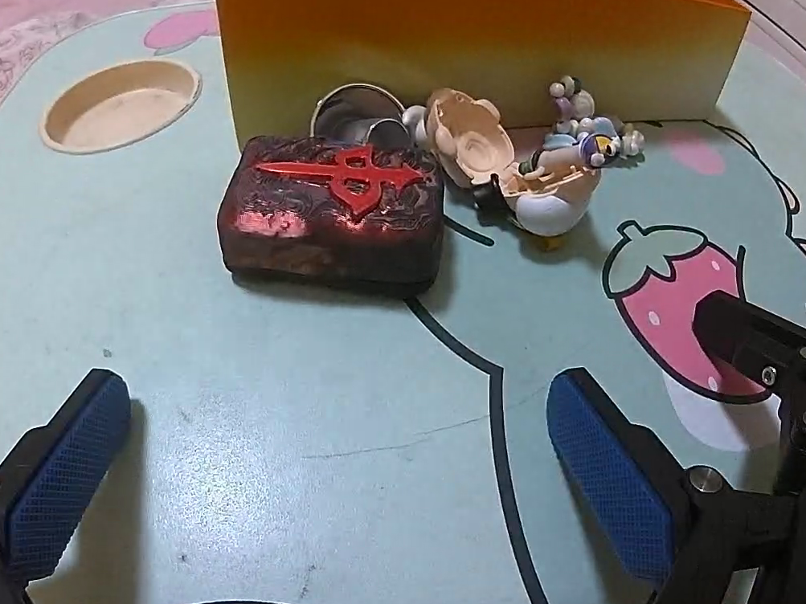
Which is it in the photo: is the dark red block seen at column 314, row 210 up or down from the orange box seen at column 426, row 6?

down

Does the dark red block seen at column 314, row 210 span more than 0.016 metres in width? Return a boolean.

true

